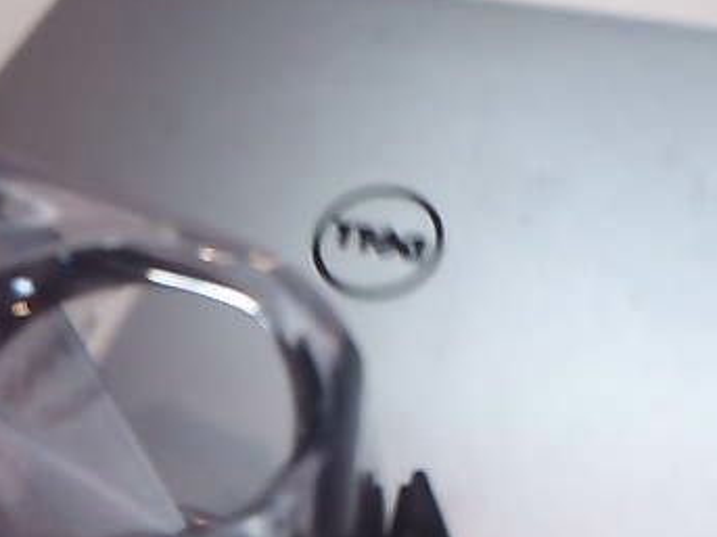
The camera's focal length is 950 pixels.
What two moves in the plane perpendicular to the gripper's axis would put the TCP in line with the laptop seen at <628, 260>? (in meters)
You'd move 0.054 m to the right and 0.093 m down.

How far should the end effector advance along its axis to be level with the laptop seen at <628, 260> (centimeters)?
The laptop seen at <628, 260>: 15.7 cm.

